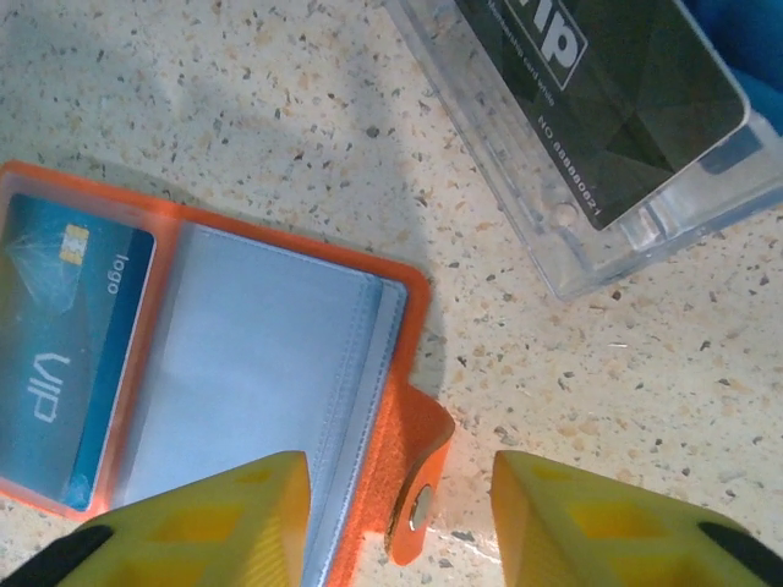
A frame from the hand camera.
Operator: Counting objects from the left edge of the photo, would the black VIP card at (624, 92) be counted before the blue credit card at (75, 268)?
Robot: no
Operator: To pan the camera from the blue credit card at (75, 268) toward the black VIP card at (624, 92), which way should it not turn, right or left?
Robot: left
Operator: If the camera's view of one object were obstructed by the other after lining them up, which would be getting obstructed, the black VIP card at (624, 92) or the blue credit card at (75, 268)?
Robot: the blue credit card
